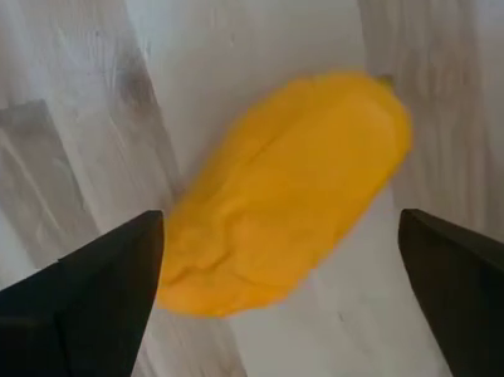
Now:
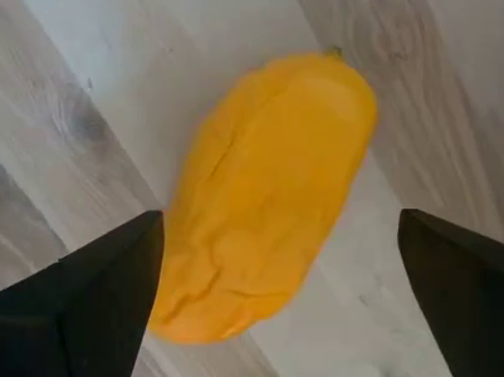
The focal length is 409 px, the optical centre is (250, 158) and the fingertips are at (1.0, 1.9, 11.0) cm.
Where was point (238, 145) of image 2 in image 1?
[279, 140]
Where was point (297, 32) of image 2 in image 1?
[351, 53]
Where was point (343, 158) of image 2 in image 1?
[371, 177]
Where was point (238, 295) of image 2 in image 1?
[240, 279]
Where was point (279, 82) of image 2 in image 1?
[332, 94]
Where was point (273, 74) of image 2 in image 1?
[323, 86]
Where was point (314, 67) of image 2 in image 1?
[365, 89]
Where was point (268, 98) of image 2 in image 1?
[315, 106]
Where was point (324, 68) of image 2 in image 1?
[374, 92]
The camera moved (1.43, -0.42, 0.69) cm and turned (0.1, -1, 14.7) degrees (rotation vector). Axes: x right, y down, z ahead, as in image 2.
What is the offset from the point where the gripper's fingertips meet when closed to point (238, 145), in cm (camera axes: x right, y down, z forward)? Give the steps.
Match in image 1: (279, 140)
Lens distortion: small
Corrected for the turn = (279, 140) rotated by (-0.1, 1, -14.7) degrees = (281, 133)
Disparity in x = 281 - 238 = 43 px
Pixels from centre = 281 - 250 = 31 px
Depth = (focal length × move right - pixels from centre × move ahead) / disparity = (409 × 1.43 - 31 × 0.69) / 43 = (584.87 - 21.39) / 43 = 563.48 / 43 = 13.1 cm
Right of the camera = (x - centre x) × depth / focal length = (238 - 250) × 13.1 / 409 = -0.4 cm
Down from the camera = (y - centre y) × depth / focal length = (145 - 158) × 13.1 / 409 = -0.4 cm
From the fingertips = (right, down, depth) - fingertips = (-0.4, -0.4, 13.1) - (1.0, 1.9, 11.0) = (-1.4, -2.3, 2.1) cm
Between the fingers? no
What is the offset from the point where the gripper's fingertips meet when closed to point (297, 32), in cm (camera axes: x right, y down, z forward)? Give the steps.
Match in image 1: (351, 53)
Lens distortion: small
Corrected for the turn = (351, 53) rotated by (-0.1, 1, -14.7) degrees = (328, 30)
Disparity in x = 328 - 297 = 31 px
Pixels from centre = 328 - 250 = 78 px
Depth = (focal length × move right - pixels from centre × move ahead) / disparity = (409 × 1.43 - 78 × 0.69) / 31 = (584.87 - 53.82) / 31 = 531.05 / 31 = 17.1 cm
Right of the camera = (x - centre x) × depth / focal length = (297 - 250) × 17.1 / 409 = 2.0 cm
Down from the camera = (y - centre y) × depth / focal length = (32 - 158) × 17.1 / 409 = -5.3 cm
From the fingertips = (right, down, depth) - fingertips = (2.0, -5.3, 17.1) - (1.0, 1.9, 11.0) = (1.0, -7.2, 6.1) cm
Between the fingers? no
